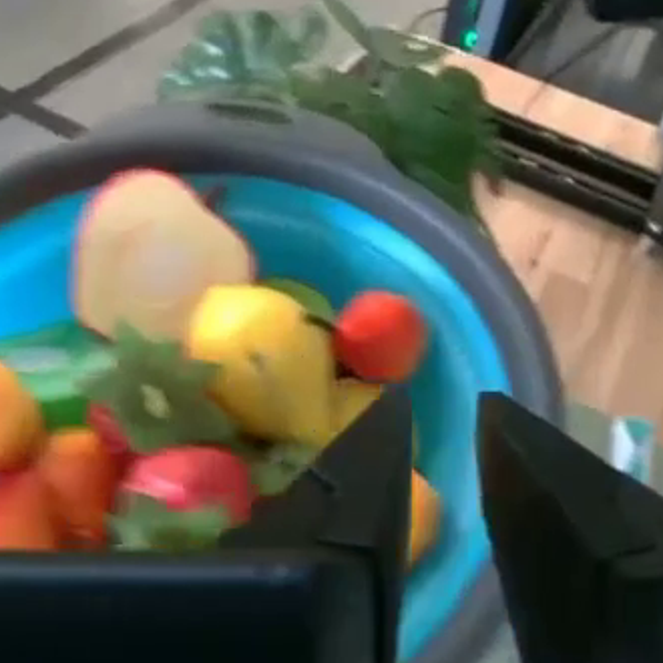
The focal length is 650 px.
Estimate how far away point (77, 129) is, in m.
1.877
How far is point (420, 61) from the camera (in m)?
0.305
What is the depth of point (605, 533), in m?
0.062
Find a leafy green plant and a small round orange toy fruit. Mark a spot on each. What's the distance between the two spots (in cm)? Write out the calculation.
Leafy green plant: at (408, 101), depth ~ 28.6 cm
Small round orange toy fruit: at (426, 503), depth ~ 17.7 cm
Difference across the image ~ 14.5 cm
Depth difference = 28.6 - 17.7 = 10.9 cm
Distance = sqrt(difference across the image**2 + depth difference**2) = sqrt(14.5**2 + 10.9**2) = 18.1 cm
